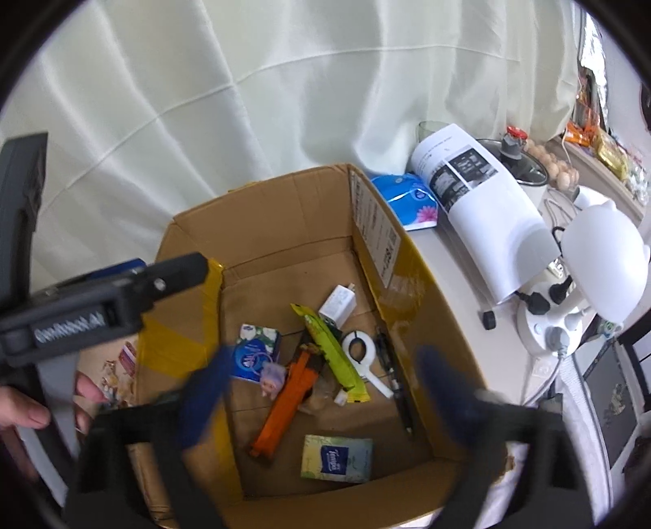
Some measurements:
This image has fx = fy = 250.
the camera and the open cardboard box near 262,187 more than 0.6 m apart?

Nope.

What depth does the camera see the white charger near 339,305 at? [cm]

About 30.5 cm from the camera.

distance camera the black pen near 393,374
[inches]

About 10.7 in.

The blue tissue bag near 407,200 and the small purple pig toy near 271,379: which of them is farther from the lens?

The blue tissue bag lies farther out.

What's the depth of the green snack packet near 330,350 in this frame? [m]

0.279 m or so.

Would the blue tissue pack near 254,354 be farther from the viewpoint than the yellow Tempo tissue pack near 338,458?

Yep.

